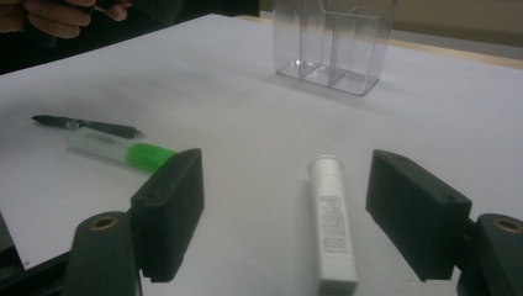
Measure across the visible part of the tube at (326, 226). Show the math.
True span: about 2.0 cm
Endpoints: (314, 228), (348, 225)
Apparent span = sqrt((348 - 314)^2 + (228 - 225)^2) = 34 px
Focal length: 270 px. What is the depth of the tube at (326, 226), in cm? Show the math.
Depth = focal length * true span / apparent span = 270 * 2.0 / 34 = 15.9 cm
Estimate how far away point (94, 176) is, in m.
0.233
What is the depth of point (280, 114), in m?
0.292
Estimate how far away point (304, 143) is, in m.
0.250
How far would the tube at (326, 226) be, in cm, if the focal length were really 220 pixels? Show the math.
Depth = focal length * true span / apparent span = 220 * 2.0 / 34 = 12.9 cm
